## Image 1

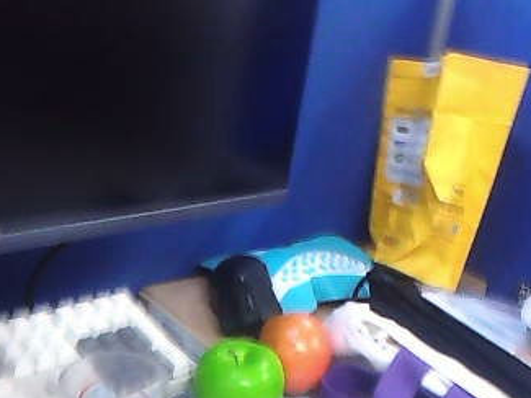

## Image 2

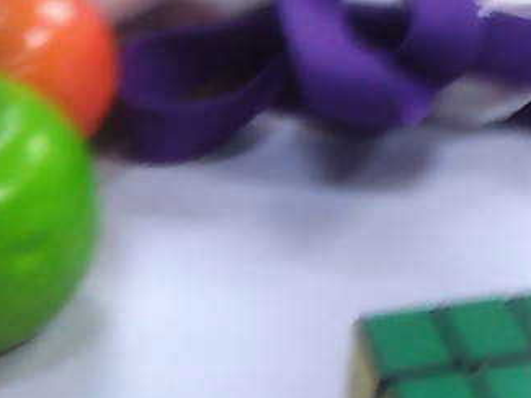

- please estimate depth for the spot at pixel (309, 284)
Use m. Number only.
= 0.25
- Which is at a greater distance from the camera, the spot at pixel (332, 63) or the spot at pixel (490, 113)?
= spot at pixel (490, 113)
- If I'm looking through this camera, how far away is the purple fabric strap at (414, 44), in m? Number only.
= 0.29
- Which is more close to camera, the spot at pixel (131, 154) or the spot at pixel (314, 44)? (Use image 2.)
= spot at pixel (314, 44)
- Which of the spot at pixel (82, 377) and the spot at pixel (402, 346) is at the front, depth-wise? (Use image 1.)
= spot at pixel (82, 377)
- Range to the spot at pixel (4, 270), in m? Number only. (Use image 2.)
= 0.20
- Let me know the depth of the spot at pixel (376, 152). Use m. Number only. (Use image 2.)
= 0.32
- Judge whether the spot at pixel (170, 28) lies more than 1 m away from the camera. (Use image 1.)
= Nope
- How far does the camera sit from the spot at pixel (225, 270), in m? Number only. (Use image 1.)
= 0.78
